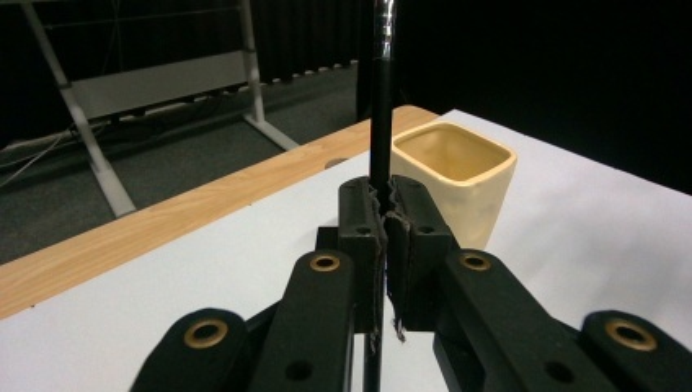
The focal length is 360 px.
Operator: camera to the rod at column 379, row 115 distance pls
In cm, please. No need to be exact.
Robot: 9
Operator: camera to pixel column 5, row 240 distance pls
In cm, please. No need to be exact.
Robot: 119
Operator: camera to pixel column 56, row 71 distance pls
In cm, please. No need to be exact.
Robot: 121
Operator: camera to pixel column 54, row 196 distance pls
In cm, please. No need to be exact.
Robot: 138
Operator: camera to pixel column 589, row 273 distance pls
In cm, please. No need to be exact.
Robot: 32
Operator: camera to pixel column 129, row 62 distance pls
In cm, please. No need to be exact.
Robot: 168
